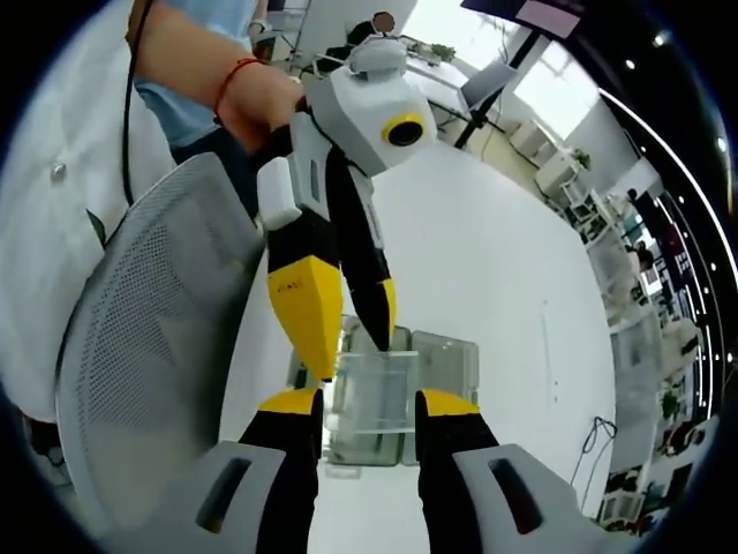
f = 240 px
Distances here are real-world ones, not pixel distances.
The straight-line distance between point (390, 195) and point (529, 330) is 0.39 meters.
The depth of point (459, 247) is 0.44 meters.
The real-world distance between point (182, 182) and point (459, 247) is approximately 0.44 meters.
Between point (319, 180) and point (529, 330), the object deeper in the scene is point (529, 330).
